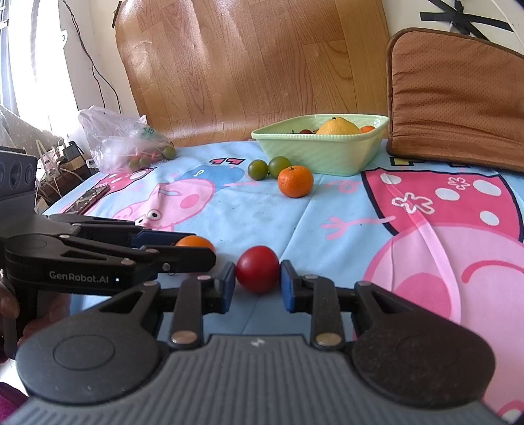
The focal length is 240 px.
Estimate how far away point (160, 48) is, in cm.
55.4
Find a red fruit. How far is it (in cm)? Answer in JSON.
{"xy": [257, 270], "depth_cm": 13.8}
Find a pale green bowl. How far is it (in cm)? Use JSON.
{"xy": [344, 154], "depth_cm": 26.2}
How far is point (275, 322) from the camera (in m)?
0.136
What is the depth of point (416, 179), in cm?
23.9
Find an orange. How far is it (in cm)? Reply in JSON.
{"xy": [295, 179], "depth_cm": 24.8}
